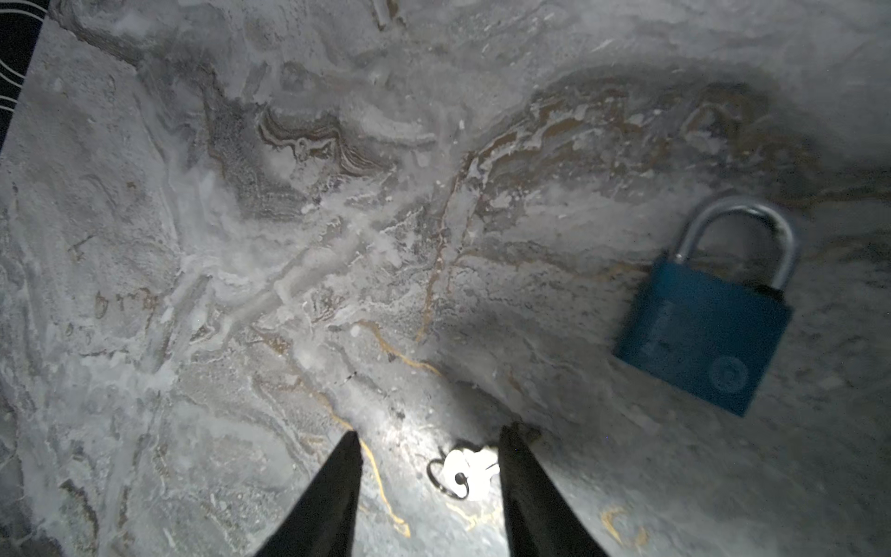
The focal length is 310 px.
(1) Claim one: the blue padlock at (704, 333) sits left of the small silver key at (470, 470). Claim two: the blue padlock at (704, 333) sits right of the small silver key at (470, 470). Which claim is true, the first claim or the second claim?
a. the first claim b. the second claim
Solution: b
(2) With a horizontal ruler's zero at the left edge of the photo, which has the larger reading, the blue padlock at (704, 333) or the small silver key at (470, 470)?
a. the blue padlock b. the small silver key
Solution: a
